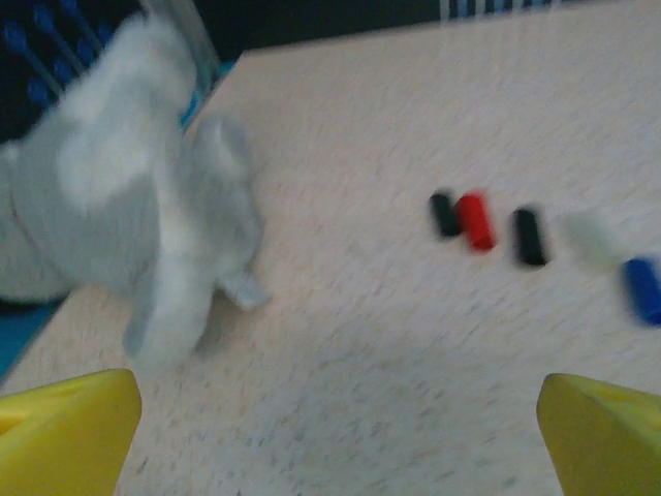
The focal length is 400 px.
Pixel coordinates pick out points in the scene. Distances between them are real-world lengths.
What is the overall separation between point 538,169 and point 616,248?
0.247ft

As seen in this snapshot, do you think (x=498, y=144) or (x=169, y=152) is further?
(x=498, y=144)

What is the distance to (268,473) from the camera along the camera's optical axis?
189 millimetres

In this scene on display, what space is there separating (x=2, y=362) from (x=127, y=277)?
16.7 cm

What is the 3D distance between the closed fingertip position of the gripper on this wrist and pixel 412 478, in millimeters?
110

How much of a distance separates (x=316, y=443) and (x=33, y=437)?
5.90 inches

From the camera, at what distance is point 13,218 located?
0.857 ft

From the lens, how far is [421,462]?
0.177 metres

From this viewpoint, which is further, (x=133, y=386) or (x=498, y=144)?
(x=498, y=144)

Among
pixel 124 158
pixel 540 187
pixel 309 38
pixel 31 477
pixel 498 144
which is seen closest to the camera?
pixel 31 477

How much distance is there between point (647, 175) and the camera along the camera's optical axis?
0.809 feet

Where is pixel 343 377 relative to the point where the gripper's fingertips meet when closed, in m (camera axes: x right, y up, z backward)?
(0.006, -0.034, -0.118)

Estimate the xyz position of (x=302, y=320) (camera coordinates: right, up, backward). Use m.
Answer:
(-0.017, -0.044, -0.239)

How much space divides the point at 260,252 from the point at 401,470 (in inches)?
6.48

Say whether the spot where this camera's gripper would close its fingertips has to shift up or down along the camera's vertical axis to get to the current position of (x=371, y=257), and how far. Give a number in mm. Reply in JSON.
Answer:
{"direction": "up", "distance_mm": 28}

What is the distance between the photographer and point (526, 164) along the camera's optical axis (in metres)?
0.276

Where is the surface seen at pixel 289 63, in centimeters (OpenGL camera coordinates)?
(-4.8, 21.7, -47.3)

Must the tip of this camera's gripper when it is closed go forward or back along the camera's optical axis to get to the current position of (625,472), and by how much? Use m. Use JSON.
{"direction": "back", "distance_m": 0.027}

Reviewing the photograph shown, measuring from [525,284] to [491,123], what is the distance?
15.2cm

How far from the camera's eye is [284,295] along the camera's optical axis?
0.255 meters

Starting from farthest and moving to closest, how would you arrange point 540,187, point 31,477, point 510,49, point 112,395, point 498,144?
point 510,49 → point 498,144 → point 540,187 → point 112,395 → point 31,477

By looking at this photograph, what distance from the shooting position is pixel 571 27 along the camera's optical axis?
37.5 cm

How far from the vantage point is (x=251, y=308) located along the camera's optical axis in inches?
10.01

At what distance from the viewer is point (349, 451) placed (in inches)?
7.37

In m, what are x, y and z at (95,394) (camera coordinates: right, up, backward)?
(-0.046, -0.029, -0.079)

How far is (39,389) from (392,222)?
0.222m

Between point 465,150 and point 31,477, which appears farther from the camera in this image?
point 465,150
